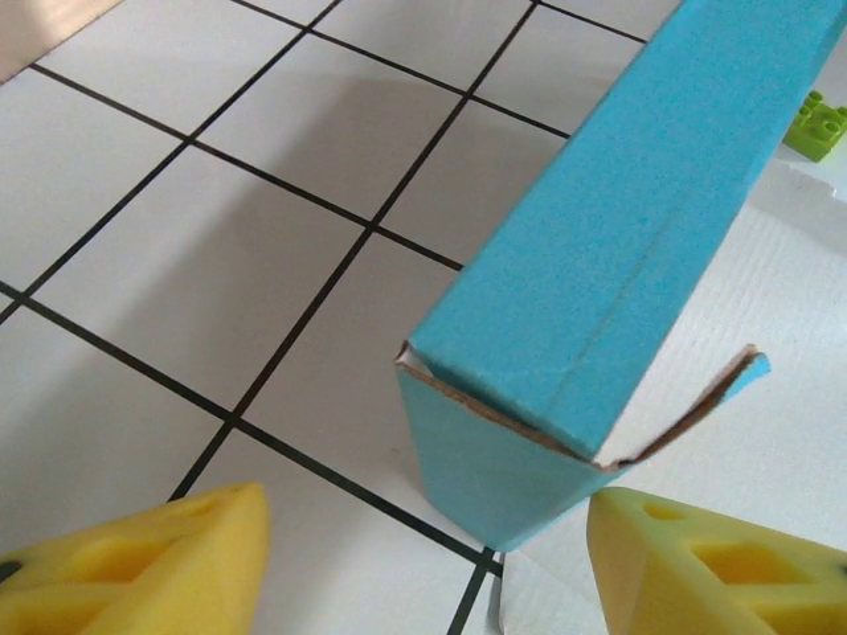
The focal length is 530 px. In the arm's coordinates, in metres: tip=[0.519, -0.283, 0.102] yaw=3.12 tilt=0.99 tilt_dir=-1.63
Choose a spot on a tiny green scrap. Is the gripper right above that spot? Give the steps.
Tiny green scrap: at (821, 126)
Spot straight below the gripper: (409, 561)
Offset right in the image ≈ 0.206 m
Offset up in the image ≈ 0.203 m
Image right, in the arm's axes = (cos(yaw), sin(yaw)) = (cos(3.12), sin(3.12)) = (-1.000, 0.022)
Image up, in the arm's axes = (-sin(yaw), cos(yaw)) = (-0.022, -1.000)
Move = offset right · image right + offset up · image up = 0.206 · (-1.000, 0.022) + 0.203 · (-0.022, -1.000) = (-0.210, -0.198) m
New position = tip + move = (0.519, -0.283) + (-0.210, -0.198) = (0.309, -0.481) m
Length of the move = √((-0.210)² + (-0.198)²) = 0.289 m
Lined up (within 0.02 m)? 0.289 ≥ 0.02, so no
